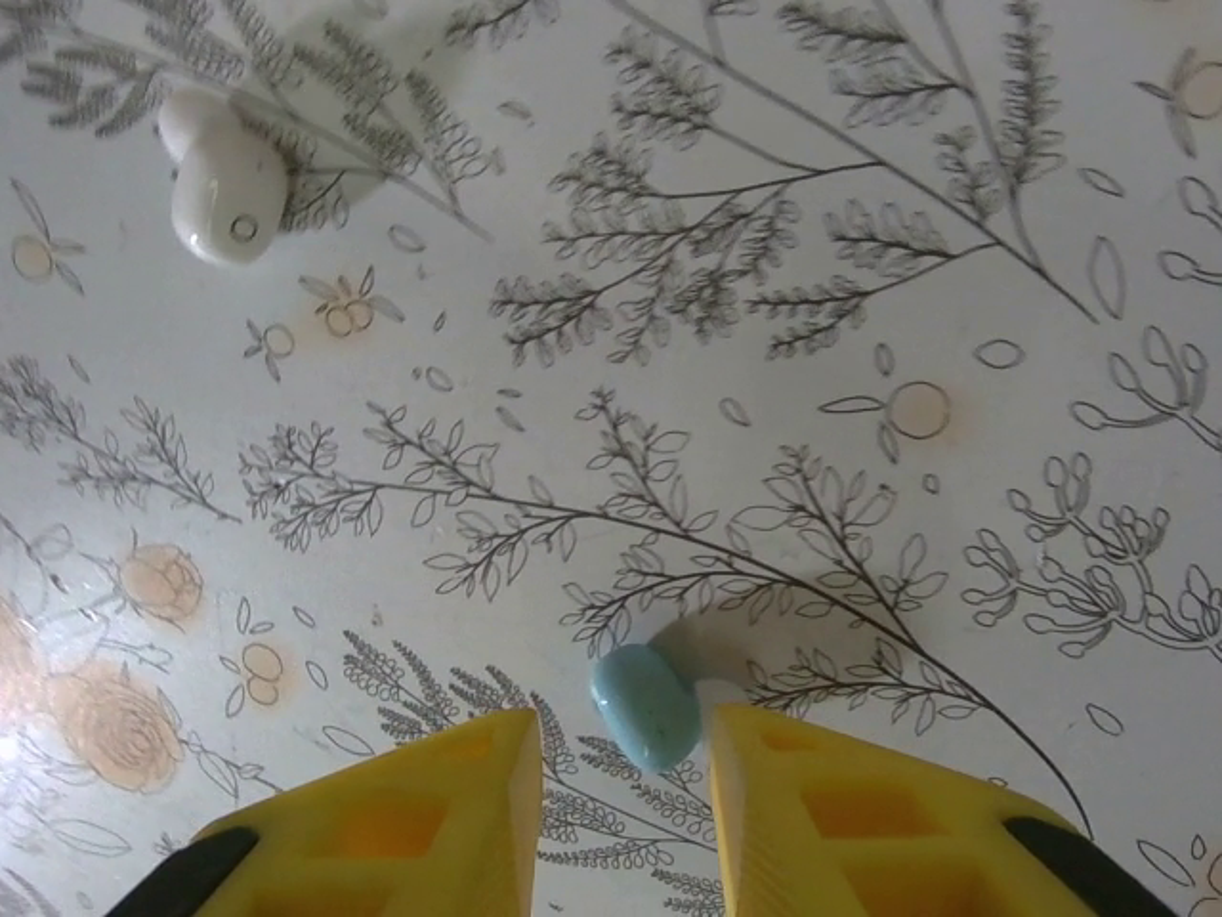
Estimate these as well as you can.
Query: If the light blue earbud at (644, 705) stays put and the white earbud at (226, 182) is nudged sideways toward it, is the white earbud at (226, 182) nudged left or right?
A. left
B. right
Result: B
Query: Turned a quarter turn counterclockwise, would the light blue earbud at (644, 705) sit above the white earbud at (226, 182) in the picture?
A. no
B. yes
Result: B
